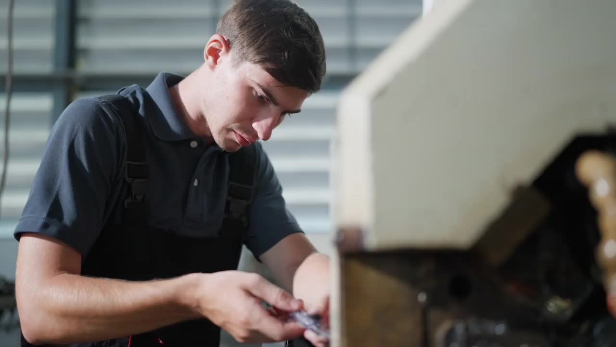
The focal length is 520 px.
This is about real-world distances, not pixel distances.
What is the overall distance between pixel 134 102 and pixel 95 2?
5.58 feet

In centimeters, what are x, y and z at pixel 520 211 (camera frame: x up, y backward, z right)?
(-3, -46, 19)

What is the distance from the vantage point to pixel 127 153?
1.07m

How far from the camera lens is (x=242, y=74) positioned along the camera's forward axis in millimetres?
1093

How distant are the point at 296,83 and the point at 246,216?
1.34 ft

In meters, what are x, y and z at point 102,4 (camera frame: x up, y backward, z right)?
(0.84, -2.61, -1.02)

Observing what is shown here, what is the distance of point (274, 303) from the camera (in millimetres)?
747

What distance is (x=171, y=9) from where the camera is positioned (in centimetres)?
262

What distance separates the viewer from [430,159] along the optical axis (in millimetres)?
453

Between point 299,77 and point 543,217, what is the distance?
69 centimetres

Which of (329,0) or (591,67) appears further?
(329,0)

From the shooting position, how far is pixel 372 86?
463 mm

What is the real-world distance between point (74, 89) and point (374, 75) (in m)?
2.38

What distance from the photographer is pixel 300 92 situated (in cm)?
111

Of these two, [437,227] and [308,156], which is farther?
[308,156]

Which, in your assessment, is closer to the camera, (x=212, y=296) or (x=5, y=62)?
(x=212, y=296)

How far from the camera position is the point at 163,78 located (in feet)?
4.19

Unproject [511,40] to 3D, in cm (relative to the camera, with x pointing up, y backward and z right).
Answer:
(12, -47, 18)

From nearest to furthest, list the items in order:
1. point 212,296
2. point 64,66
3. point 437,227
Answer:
1. point 437,227
2. point 212,296
3. point 64,66

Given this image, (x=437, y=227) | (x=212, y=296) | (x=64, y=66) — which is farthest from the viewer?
(x=64, y=66)

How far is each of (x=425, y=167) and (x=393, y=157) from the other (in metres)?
0.03

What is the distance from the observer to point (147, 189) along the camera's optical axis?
3.69 ft

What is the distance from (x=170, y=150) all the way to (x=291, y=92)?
1.03ft
